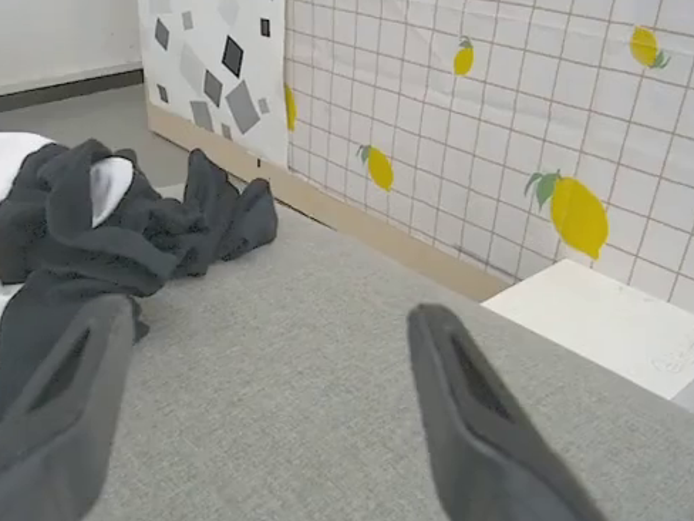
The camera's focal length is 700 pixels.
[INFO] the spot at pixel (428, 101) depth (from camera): 41.9 inches.
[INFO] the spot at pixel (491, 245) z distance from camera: 41.9 inches.
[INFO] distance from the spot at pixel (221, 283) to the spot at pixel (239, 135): 41.4 inches.
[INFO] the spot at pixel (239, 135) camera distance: 56.9 inches.
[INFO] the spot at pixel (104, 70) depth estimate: 78.6 inches.
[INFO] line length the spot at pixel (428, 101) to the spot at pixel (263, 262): 26.0 inches.
